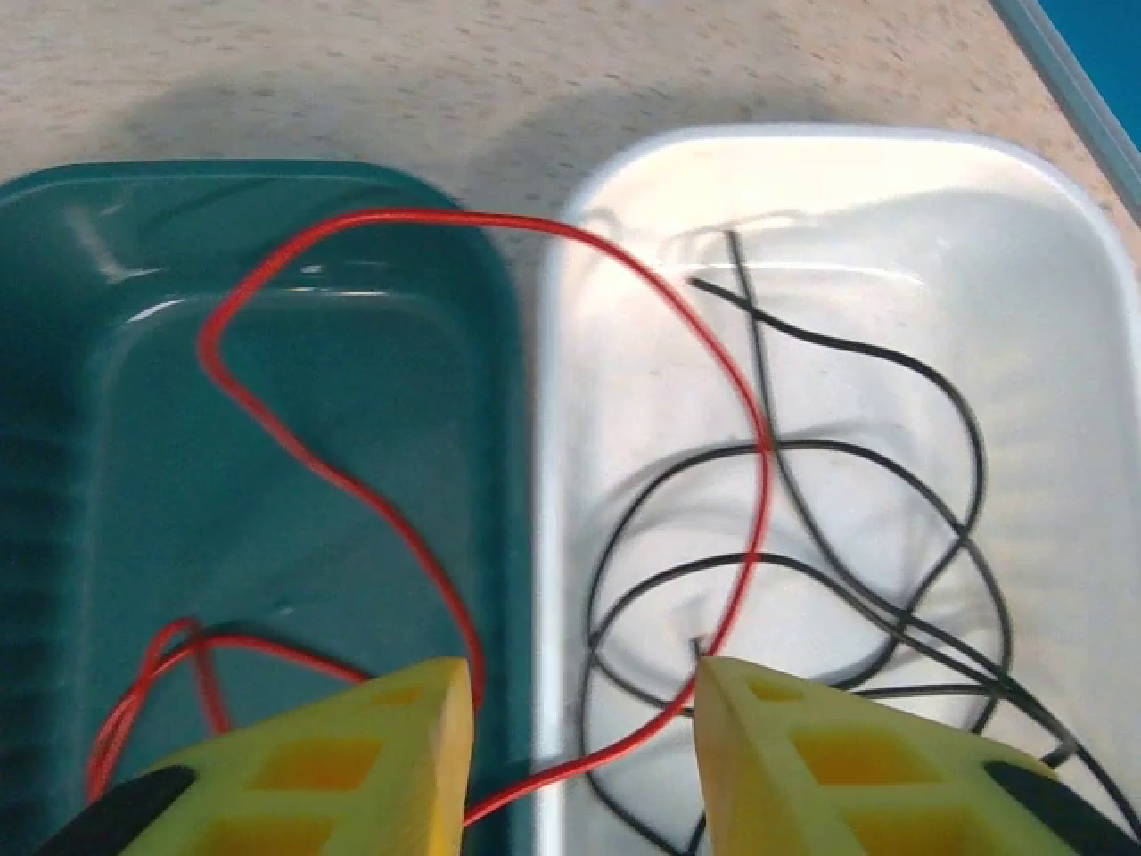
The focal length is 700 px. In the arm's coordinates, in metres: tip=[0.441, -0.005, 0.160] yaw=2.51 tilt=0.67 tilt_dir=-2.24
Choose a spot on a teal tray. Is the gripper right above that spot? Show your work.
Teal tray: pixel (152, 509)
Going straight down, the gripper lands at: (574, 645)
Error right in the image: about -0.140 m
Error up in the image: about 0.041 m
Image right, in the arm's axes = (cos(yaw), sin(yaw)) = (cos(2.51), sin(2.51)) = (-0.807, 0.590)
Image up, in the arm's axes = (-sin(yaw), cos(yaw)) = (-0.590, -0.807)
Move = error right * image right + error up * image up = -0.140 * (-0.807, 0.590) + 0.041 * (-0.590, -0.807) = (0.089, -0.116) m
New position = tip + move = (0.441, -0.005) + (0.089, -0.116) = (0.530, -0.121) m
Distance to move = sqrt(0.089^2 + (-0.116)^2) = 0.146 m
Lined up (within 0.02 m)? 0.146 >= 0.02, so no
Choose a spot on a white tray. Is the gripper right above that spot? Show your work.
White tray: pixel (945, 248)
Going straight down, the gripper lands at: (574, 645)
Error right in the image: about 0.126 m
Error up in the image: about 0.122 m
Image right, in the arm's axes = (cos(yaw), sin(yaw)) = (cos(2.51), sin(2.51)) = (-0.807, 0.590)
Image up, in the arm's axes = (-sin(yaw), cos(yaw)) = (-0.590, -0.807)
Move = error right * image right + error up * image up = 0.126 * (-0.807, 0.590) + 0.122 * (-0.590, -0.807) = (-0.174, -0.024) m
New position = tip + move = (0.441, -0.005) + (-0.174, -0.024) = (0.267, -0.029) m
Distance to move = sqrt((-0.174)^2 + (-0.024)^2) = 0.176 m
Lined up (within 0.02 m)? 0.176 >= 0.02, so no
